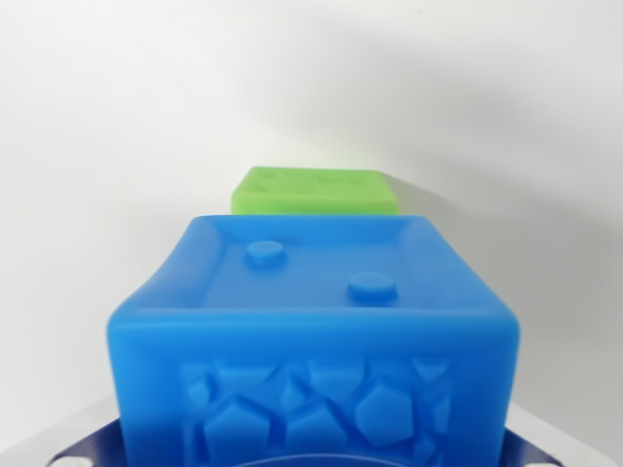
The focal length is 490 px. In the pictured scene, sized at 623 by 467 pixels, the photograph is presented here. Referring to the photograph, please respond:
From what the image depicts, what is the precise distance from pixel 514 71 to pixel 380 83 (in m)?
0.05

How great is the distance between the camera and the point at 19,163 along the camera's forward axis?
204 millimetres

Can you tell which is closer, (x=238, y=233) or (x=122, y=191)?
(x=238, y=233)

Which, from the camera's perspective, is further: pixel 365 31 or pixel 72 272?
pixel 72 272

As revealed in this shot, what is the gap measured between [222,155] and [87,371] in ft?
0.40

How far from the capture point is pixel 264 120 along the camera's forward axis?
0.20m

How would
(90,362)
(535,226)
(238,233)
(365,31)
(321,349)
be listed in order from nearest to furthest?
(321,349)
(238,233)
(365,31)
(535,226)
(90,362)

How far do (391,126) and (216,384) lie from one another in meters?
0.15

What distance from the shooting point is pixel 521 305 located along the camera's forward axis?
21.9cm

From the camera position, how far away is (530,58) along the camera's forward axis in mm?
191

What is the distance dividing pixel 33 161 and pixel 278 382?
18.0cm

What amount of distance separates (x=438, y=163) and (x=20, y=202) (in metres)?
0.17

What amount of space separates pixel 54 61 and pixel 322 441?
0.608 ft

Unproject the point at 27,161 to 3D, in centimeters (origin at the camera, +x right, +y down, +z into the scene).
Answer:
(-12.0, -3.0, 20.4)

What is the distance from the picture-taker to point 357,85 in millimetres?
194

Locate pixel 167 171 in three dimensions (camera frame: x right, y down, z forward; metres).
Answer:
(-0.063, -0.027, 0.205)

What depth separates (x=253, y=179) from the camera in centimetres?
17.7

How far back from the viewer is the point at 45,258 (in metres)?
0.22

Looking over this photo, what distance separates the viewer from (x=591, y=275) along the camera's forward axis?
0.21 m

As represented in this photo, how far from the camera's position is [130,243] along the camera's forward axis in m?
0.21

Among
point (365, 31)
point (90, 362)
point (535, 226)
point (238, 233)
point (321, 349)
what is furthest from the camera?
point (90, 362)

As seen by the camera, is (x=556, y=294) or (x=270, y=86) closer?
(x=270, y=86)

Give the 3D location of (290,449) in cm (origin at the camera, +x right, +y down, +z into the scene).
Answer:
(-0.4, 3.3, 7.7)
